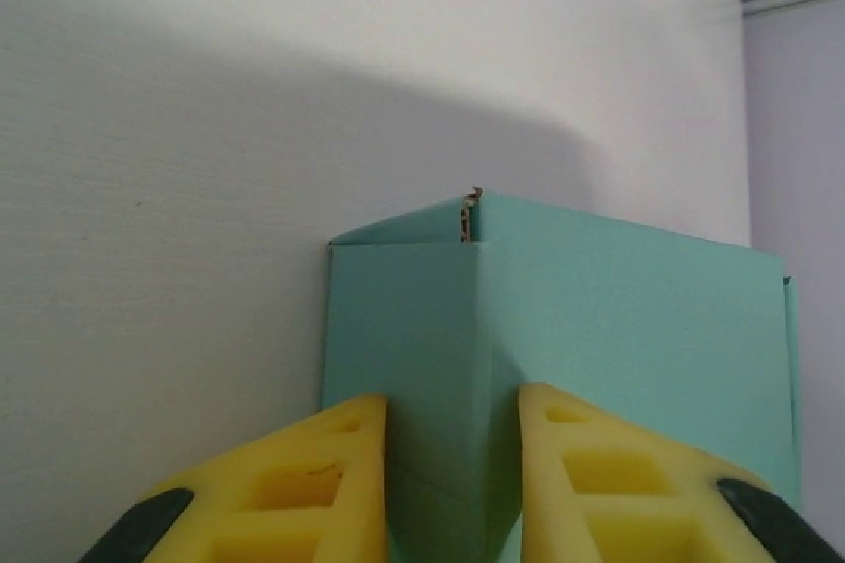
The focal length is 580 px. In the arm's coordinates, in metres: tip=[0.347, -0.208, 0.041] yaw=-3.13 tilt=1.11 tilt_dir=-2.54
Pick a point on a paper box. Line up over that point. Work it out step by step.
Paper box: pixel (626, 344)
Spot straight below the gripper: (294, 396)
Gap right in the picture ≈ 0.039 m
Gap up in the picture ≈ 0.009 m
Picture right, in the arm's axes = (cos(yaw), sin(yaw)) = (cos(-3.13), sin(-3.13)) = (-1.000, -0.012)
Picture up, in the arm's axes = (-sin(yaw), cos(yaw)) = (0.012, -1.000)
Move = gap right × picture right + gap up × picture up = 0.039 × (-1.000, -0.012) + 0.009 × (0.012, -1.000) = (-0.039, -0.009) m
Goal = tip + move = (0.347, -0.208) + (-0.039, -0.009) = (0.308, -0.217) m
Distance to move = √((-0.039)² + (-0.009)²) = 0.040 m
Lined up already (within 0.02 m)? 0.040 ≥ 0.02, so no
